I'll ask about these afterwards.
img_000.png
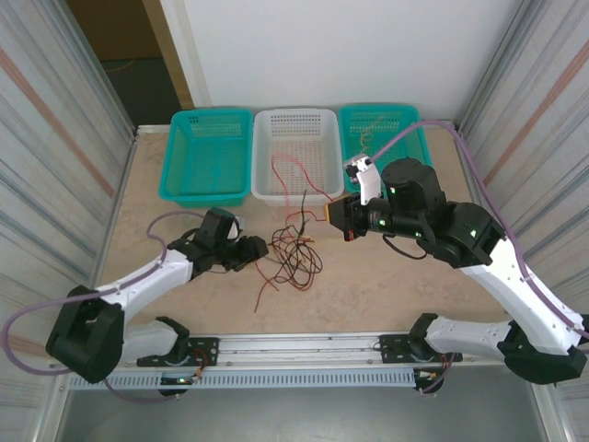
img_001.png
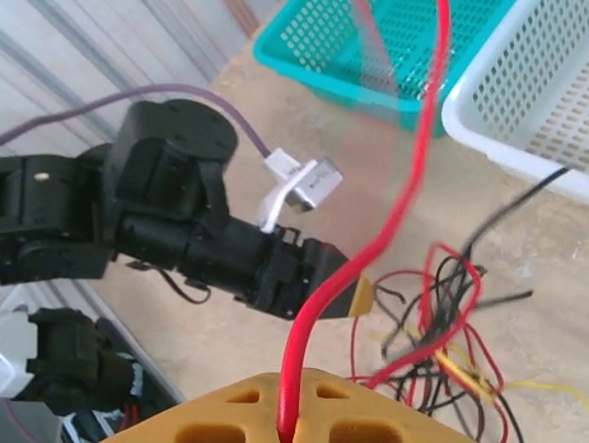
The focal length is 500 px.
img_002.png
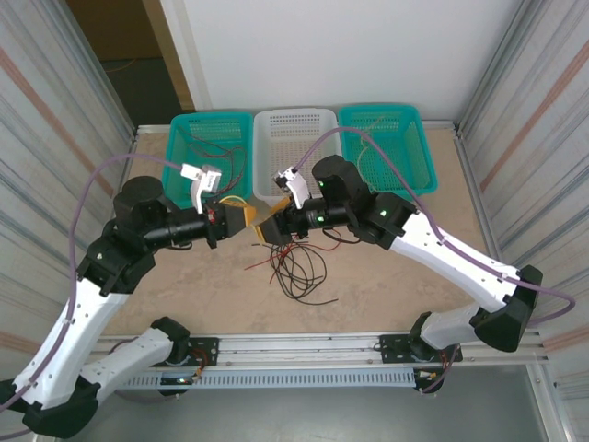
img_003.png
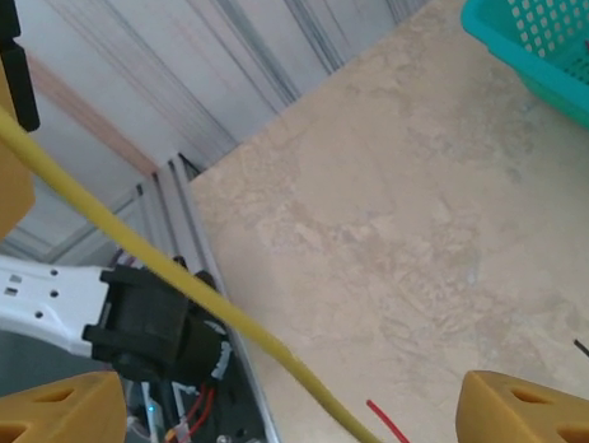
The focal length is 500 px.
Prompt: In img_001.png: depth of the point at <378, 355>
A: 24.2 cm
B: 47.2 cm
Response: B: 47.2 cm

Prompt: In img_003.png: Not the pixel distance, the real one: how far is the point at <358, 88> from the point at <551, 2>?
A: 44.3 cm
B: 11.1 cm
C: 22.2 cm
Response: C: 22.2 cm

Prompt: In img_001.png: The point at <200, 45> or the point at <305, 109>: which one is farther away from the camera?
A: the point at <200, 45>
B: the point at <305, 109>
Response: A: the point at <200, 45>

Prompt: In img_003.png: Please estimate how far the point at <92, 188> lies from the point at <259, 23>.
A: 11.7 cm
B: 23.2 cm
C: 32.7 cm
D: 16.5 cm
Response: C: 32.7 cm

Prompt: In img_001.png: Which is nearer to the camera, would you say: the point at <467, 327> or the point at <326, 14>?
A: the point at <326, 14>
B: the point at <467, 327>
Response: B: the point at <467, 327>

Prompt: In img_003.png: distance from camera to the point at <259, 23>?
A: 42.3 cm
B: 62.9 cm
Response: B: 62.9 cm

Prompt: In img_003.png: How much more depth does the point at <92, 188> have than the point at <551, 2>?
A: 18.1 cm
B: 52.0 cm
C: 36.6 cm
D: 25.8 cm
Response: D: 25.8 cm

